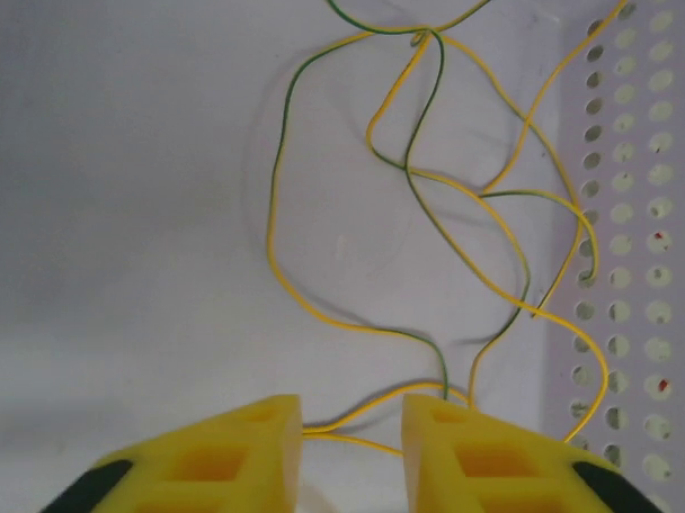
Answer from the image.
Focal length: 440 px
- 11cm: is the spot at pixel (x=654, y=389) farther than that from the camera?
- Yes.
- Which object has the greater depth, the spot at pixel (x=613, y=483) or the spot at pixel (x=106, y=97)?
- The spot at pixel (x=106, y=97) is the more distant one.
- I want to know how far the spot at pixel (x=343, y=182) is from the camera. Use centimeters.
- Approximately 16.7cm.
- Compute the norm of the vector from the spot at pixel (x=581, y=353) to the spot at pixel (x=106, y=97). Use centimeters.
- Around 21.2cm, point to point.
